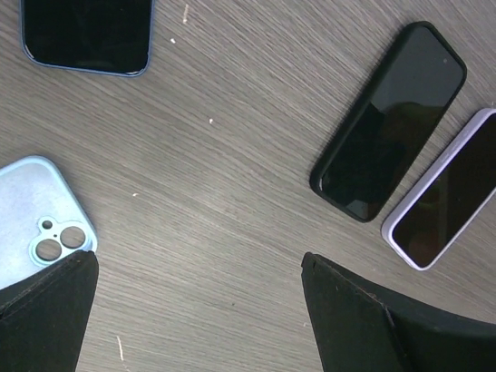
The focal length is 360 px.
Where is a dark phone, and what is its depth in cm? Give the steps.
Location: (82, 33)
Opposite edges: (22, 36), (150, 36)
Size in pixels = 150 − 22 = 128 px
Physical size ≈ 7.0 cm
Depth = focal length × physical size / size in pixels = 360 × 7.0 / 128 = 19.7 cm
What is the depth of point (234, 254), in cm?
28.5
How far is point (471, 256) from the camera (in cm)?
38.0
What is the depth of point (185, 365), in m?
0.30
